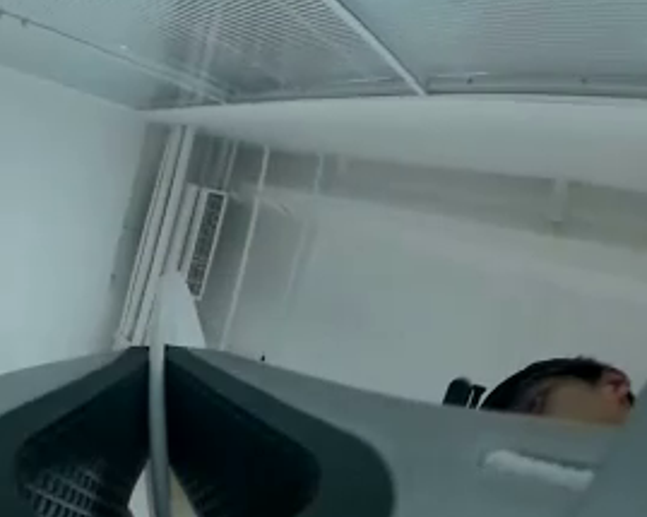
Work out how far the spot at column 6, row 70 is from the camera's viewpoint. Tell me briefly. 161 cm.
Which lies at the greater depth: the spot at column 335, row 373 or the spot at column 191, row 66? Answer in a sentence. The spot at column 335, row 373 is further.
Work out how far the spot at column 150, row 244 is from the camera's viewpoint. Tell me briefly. Estimated at 282 cm.
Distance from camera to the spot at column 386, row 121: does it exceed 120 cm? yes
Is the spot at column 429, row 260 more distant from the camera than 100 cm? yes
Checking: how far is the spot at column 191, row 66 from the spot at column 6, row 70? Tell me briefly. Roughly 164 cm in a straight line.
